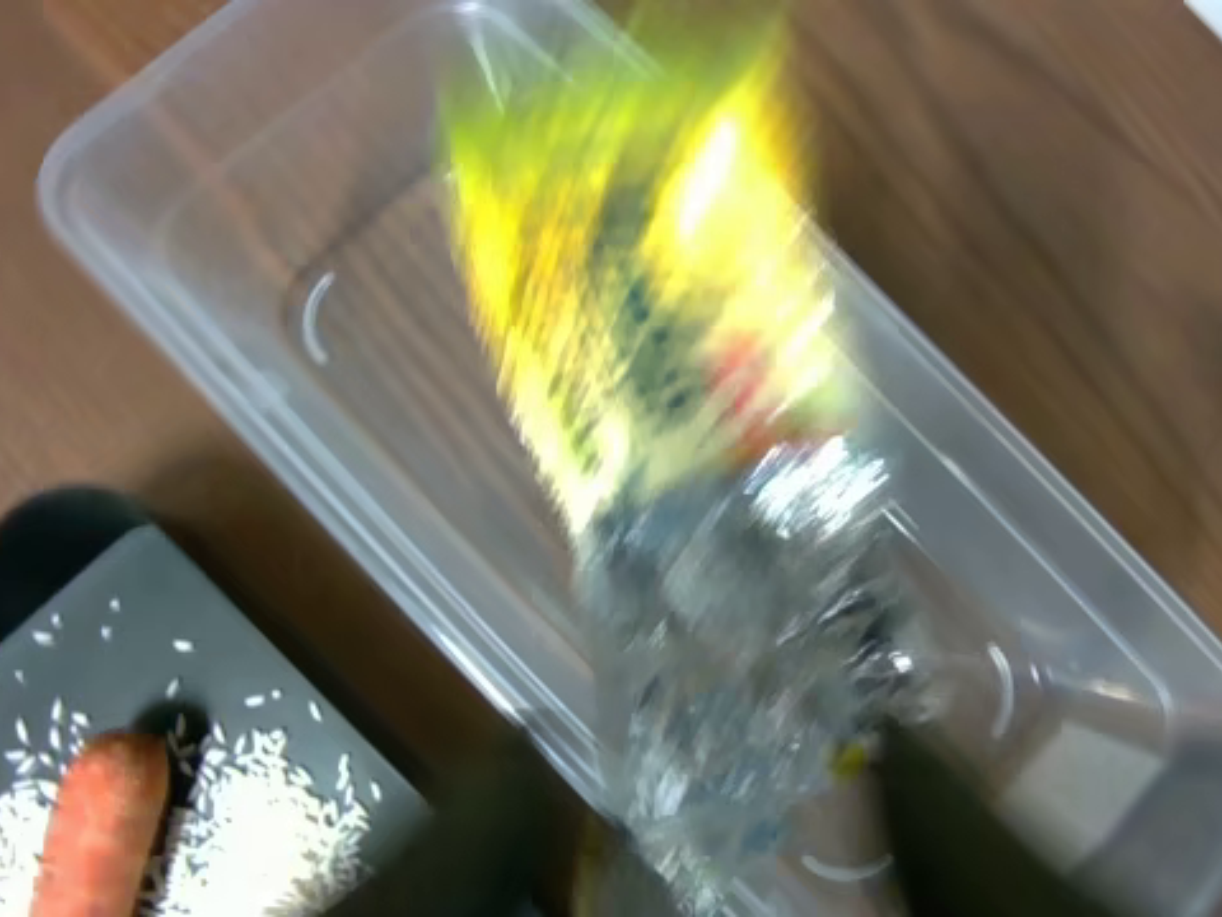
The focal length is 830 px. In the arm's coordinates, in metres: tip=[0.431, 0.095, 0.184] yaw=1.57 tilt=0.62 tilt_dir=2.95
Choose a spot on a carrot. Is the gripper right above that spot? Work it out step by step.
Carrot: pixel (115, 785)
Where the gripper would land: (621, 644)
Gap right in the image ~ -0.146 m
Gap up in the image ~ -0.039 m
Image right, in the arm's axes = (cos(yaw), sin(yaw)) = (cos(1.57), sin(1.57)) = (0.001, 1.000)
Image up, in the arm's axes = (-sin(yaw), cos(yaw)) = (-1.000, 0.001)
Move = gap right * image right + gap up * image up = -0.146 * (0.001, 1.000) + (-0.039) * (-1.000, 0.001) = (0.039, -0.146) m
New position = tip + move = (0.431, 0.095) + (0.039, -0.146) = (0.470, -0.051) m
Distance to move = sqrt(0.039**2 + (-0.146)**2) = 0.151 m
Lined up (within 0.02 m)? 0.151 >= 0.02, so no
